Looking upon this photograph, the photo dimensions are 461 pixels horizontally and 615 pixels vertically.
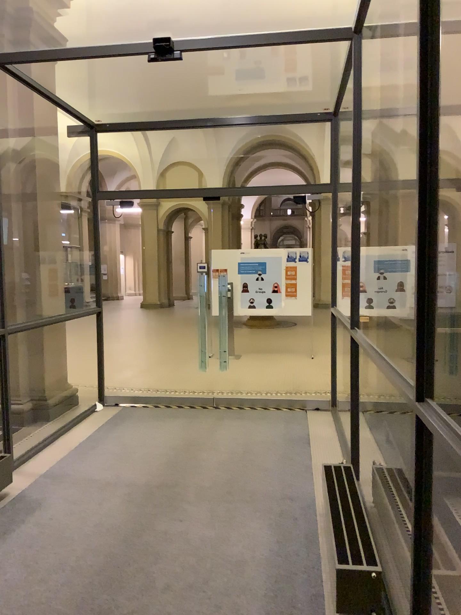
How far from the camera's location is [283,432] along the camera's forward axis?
483 centimetres

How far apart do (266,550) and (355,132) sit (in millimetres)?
2760

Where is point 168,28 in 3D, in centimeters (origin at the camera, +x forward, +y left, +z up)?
(355, 43, 189)

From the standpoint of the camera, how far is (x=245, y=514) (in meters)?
3.27

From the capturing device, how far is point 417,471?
1.77 meters

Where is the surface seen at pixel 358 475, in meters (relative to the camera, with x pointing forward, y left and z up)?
(3.15, -0.79, -1.08)

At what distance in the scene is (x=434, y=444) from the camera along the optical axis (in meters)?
1.75

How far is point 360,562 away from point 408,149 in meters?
3.96

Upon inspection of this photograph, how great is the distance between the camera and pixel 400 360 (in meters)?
2.36

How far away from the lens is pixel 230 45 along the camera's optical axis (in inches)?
146

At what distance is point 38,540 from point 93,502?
0.52m

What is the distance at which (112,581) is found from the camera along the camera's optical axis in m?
2.60

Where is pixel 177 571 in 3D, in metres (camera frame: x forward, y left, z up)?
(2.68, 0.27, -1.42)

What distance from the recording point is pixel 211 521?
3188 mm

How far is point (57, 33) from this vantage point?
3.55m
